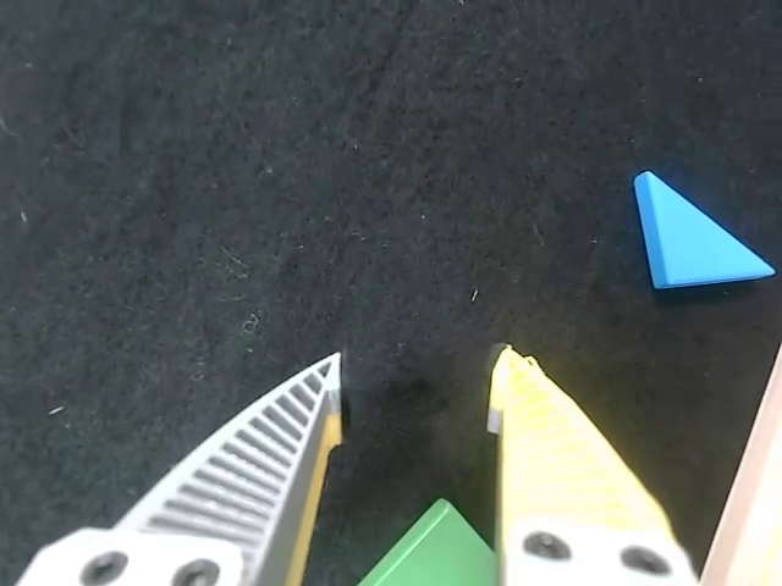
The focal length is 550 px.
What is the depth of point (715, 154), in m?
0.173
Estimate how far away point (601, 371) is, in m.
0.160
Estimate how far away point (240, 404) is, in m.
0.150
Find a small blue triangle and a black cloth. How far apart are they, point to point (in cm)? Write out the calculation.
Small blue triangle: at (690, 244), depth ~ 15.9 cm
Black cloth: at (185, 183), depth ~ 15.8 cm
Difference in the image plane ~ 14.5 cm
Depth difference = 15.9 - 15.8 = 0.1 cm
Total distance = sqrt(difference in the image plane**2 + depth difference**2) = sqrt(14.5**2 + 0.1**2) = 14.5 cm
